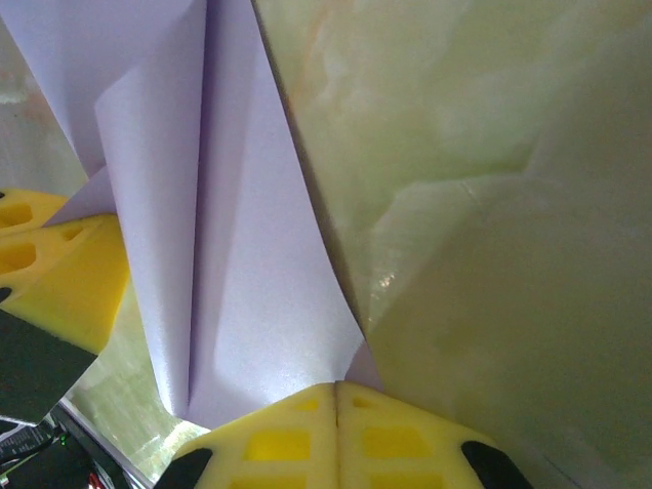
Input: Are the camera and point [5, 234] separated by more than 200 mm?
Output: no
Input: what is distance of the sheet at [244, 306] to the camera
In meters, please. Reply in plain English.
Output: The sheet at [244, 306] sits 0.10 m from the camera.
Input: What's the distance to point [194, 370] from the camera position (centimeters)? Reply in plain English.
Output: The distance between the lens and point [194, 370] is 14 cm.
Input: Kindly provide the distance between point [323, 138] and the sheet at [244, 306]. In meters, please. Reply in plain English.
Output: From point [323, 138] to the sheet at [244, 306] it is 0.05 m.
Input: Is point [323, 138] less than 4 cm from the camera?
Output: no
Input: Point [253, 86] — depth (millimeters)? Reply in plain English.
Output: Along the camera's viewing axis, point [253, 86] is 73 mm out.
